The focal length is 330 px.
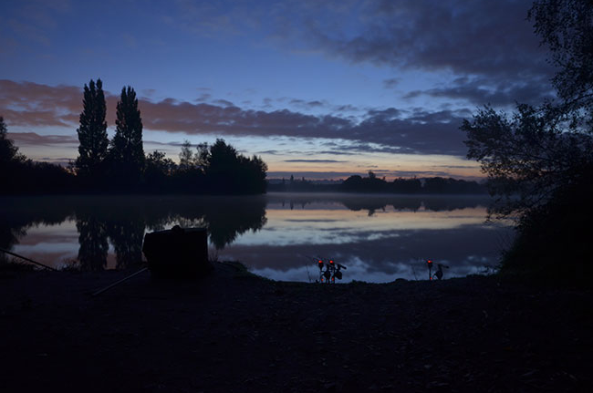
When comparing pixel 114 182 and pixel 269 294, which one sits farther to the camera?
pixel 114 182

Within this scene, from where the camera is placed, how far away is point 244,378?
5344 millimetres

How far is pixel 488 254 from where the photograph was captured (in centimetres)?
2627

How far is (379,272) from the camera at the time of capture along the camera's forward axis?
2031cm

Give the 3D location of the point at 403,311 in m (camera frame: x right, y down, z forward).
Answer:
(2.59, 2.78, 7.99)

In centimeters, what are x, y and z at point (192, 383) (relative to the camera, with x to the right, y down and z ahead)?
(-161, 291, 515)

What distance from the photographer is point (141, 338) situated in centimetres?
672

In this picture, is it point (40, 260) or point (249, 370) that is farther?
point (40, 260)

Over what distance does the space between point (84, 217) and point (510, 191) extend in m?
55.0

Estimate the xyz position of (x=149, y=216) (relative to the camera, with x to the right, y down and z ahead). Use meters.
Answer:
(-23.62, 3.22, 53.21)

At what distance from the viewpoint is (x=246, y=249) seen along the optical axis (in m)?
27.3

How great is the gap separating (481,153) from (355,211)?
6385cm

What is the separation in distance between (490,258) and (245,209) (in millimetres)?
53985

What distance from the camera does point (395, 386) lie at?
492 cm

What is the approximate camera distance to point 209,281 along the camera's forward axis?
465 inches

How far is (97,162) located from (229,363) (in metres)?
78.8

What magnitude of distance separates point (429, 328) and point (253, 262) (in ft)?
54.2

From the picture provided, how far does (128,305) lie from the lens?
29.0 ft

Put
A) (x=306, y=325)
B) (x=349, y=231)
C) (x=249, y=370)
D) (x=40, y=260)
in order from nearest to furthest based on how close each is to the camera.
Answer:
(x=249, y=370)
(x=306, y=325)
(x=40, y=260)
(x=349, y=231)

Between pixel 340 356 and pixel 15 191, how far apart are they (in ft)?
289

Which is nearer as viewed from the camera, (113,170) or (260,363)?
(260,363)

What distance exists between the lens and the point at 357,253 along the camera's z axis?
25983 mm

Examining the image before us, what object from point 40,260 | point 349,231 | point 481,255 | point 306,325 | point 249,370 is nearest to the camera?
point 249,370
